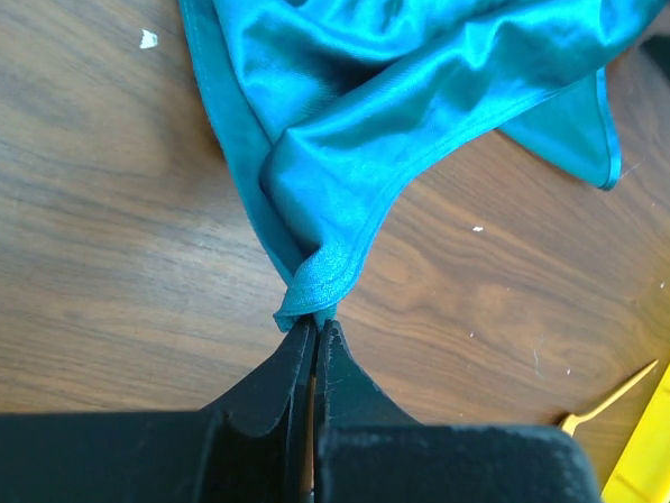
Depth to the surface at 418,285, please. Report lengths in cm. 30.4
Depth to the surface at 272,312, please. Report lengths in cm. 26.3
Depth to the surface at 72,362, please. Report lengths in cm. 22.4
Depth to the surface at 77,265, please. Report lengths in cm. 21.1
